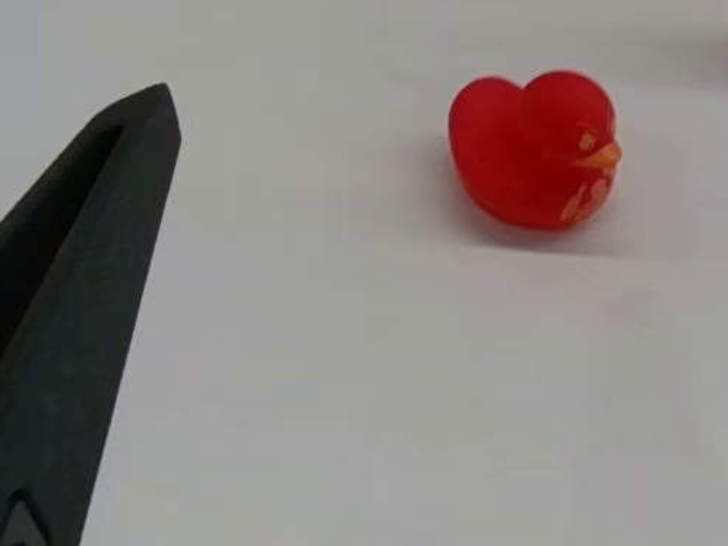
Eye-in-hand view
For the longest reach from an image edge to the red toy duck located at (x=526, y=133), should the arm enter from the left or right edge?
left
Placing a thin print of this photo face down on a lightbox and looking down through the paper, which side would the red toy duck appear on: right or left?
left
